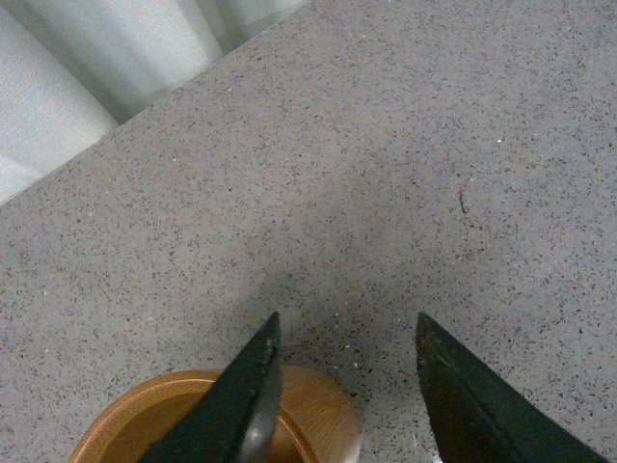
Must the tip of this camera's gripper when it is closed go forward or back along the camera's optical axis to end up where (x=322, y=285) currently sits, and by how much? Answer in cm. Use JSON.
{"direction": "forward", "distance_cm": 14.4}

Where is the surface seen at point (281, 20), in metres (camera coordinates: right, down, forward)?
(-0.023, -0.182, 0.322)

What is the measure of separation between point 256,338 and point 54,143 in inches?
11.57

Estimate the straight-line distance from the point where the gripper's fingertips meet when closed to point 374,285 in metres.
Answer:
0.143

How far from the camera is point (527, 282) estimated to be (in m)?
0.224

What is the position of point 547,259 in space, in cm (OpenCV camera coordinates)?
(14.2, 1.4, 22.7)

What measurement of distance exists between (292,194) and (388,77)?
116mm

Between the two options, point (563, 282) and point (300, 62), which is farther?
point (300, 62)

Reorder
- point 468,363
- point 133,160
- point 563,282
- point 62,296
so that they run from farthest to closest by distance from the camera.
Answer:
point 133,160, point 62,296, point 563,282, point 468,363

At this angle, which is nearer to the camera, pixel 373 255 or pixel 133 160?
pixel 373 255

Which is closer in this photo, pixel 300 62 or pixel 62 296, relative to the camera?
pixel 62 296

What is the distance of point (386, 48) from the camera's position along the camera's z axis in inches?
11.61

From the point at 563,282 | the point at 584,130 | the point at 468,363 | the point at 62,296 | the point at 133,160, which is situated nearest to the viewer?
the point at 468,363

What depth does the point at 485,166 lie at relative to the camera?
0.823ft

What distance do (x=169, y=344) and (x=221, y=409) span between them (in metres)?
0.202

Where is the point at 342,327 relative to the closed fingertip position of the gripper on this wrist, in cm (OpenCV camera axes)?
(1.3, 3.3, 13.4)

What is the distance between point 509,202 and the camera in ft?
0.790

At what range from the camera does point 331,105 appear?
287 millimetres

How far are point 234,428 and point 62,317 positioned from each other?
263 millimetres

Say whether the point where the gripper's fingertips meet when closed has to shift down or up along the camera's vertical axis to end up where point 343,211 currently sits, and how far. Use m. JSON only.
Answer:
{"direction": "up", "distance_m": 0.039}

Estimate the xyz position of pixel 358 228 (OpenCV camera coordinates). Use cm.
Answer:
(3.2, -0.5, 25.3)

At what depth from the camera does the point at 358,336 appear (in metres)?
0.231

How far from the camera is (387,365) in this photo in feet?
0.732

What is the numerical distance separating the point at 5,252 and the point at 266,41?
26.6 centimetres

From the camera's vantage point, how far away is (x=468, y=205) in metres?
0.245

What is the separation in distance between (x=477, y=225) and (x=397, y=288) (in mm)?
65

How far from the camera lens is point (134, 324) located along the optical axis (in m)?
0.257
